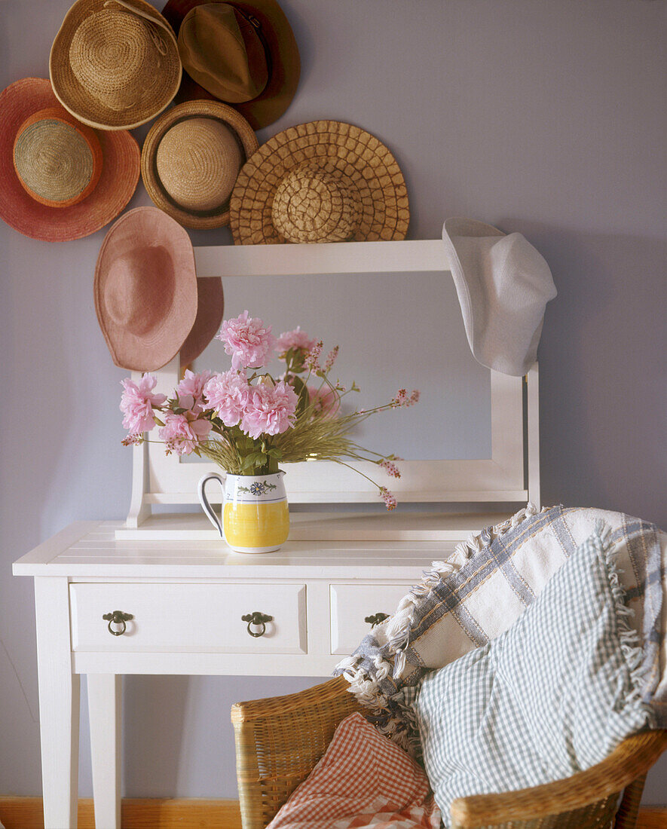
Q: Decide: the pink felt hat near x=146, y=289 or the pink flower bouquet near x=259, y=408, larger in actual size.
A: The pink flower bouquet
Q: Camera-to-pink felt hat near x=146, y=289 range in centimetres? Roughly is fine. Write numbers in words.
A: Two hundred thirty-nine centimetres
Q: How far is the blue and white plaid throw near x=502, y=599 from the pink felt hat near x=146, y=289 in centimetres? Roughly is fine. Write numbers in words.
A: One hundred three centimetres
Q: What depth would a depth sensor at the camera report for the pink flower bouquet near x=259, y=408 in centimetres? Roughly is fine. Write numbers in words.
A: Two hundred thirteen centimetres
